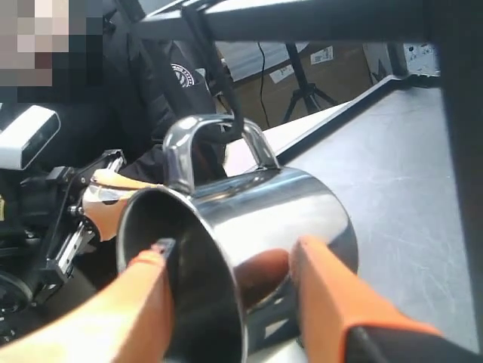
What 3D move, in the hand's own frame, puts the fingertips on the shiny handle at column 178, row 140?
left: 2.2cm; up: 3.2cm; forward: 3.2cm
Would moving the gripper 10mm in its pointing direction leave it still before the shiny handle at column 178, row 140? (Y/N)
Y
